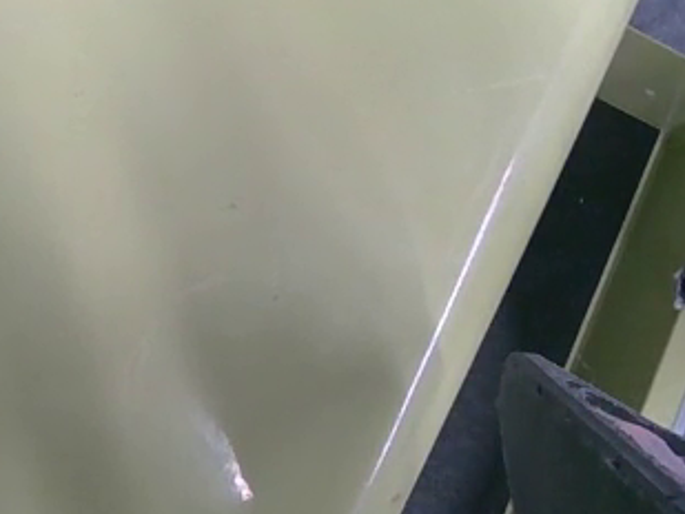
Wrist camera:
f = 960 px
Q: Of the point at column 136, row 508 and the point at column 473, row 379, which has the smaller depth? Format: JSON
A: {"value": "point at column 136, row 508"}
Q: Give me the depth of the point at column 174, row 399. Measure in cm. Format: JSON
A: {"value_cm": 15.8}
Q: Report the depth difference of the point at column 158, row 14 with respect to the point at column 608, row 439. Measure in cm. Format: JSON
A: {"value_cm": 4.9}
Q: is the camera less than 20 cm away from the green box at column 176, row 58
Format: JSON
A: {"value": true}
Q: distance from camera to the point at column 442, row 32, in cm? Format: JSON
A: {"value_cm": 17.6}
